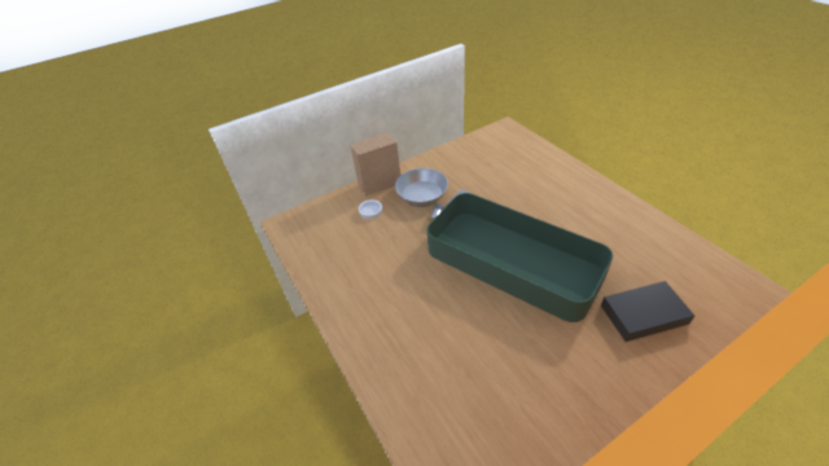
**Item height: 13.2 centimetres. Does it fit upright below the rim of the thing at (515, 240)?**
nope

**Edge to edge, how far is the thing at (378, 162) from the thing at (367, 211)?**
about 3.6 centimetres

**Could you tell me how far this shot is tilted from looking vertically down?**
about 45°

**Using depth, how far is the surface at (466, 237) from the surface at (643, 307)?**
about 39.3 centimetres

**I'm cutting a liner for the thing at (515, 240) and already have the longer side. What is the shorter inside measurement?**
about 16.6 centimetres

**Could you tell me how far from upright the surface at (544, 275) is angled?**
about 90°

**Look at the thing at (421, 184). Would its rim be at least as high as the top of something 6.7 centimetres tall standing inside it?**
nope

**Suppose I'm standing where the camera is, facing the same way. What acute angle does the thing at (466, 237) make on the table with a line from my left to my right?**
about 36°

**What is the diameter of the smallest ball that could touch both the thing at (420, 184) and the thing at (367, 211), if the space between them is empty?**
about 5.0 centimetres

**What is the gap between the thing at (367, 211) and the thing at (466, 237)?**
about 16.3 centimetres

